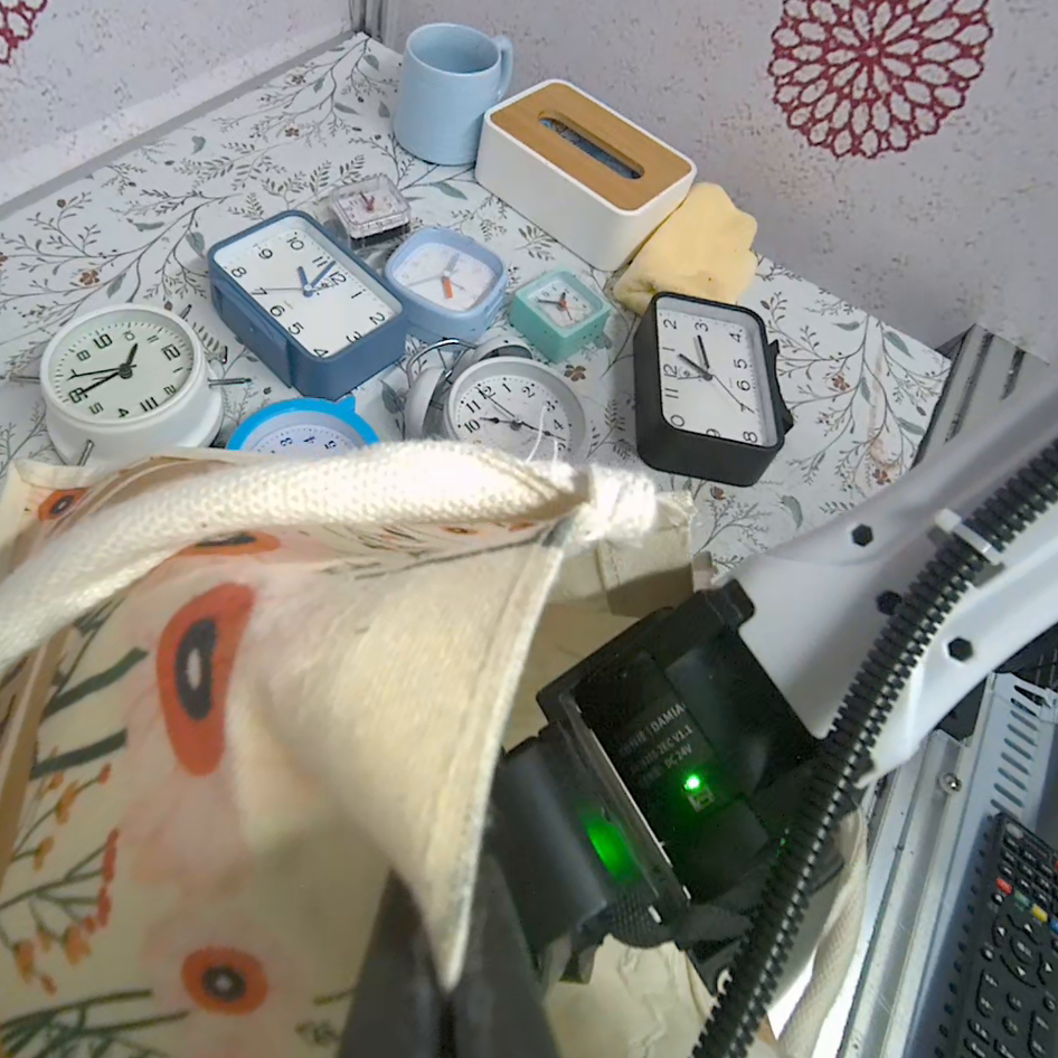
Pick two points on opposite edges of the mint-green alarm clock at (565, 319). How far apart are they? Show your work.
True size ≈ 6.8 cm
Edges: (530, 284), (588, 342)
Apparent size = √((588 - 530)² + (342 - 284)²) = 82 px
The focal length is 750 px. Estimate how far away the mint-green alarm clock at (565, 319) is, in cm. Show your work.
Depth = focal length × true size / apparent size = 750 × 6.8 / 82 = 62.2 cm
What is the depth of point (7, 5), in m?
0.563
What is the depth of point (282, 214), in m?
0.598
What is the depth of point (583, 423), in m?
0.516
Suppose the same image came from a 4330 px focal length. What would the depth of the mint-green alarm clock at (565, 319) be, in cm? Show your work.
Depth = focal length × true size / apparent size = 4330 × 6.8 / 82 = 359.1 cm
